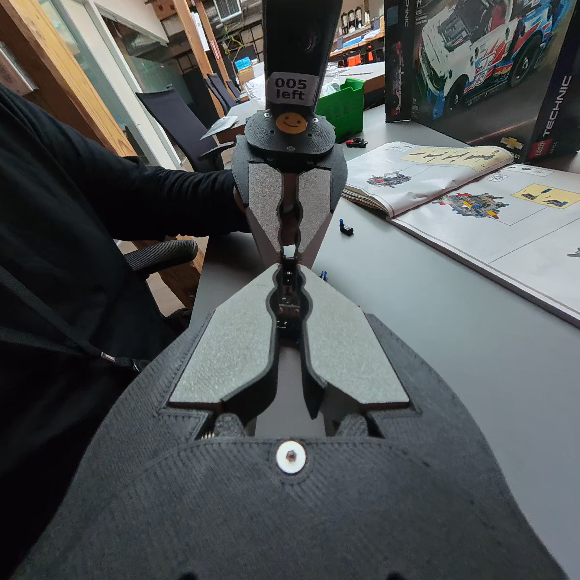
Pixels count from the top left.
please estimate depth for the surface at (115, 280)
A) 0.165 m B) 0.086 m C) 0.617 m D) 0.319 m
D)
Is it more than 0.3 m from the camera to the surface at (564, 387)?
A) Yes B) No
B)
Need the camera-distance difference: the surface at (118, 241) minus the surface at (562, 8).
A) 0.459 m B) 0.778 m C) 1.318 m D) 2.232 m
D)
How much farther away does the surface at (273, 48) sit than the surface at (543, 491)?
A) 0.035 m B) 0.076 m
A)
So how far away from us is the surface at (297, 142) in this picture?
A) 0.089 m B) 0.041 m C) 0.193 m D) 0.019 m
C)
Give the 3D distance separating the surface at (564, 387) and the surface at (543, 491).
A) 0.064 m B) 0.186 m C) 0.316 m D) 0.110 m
A)
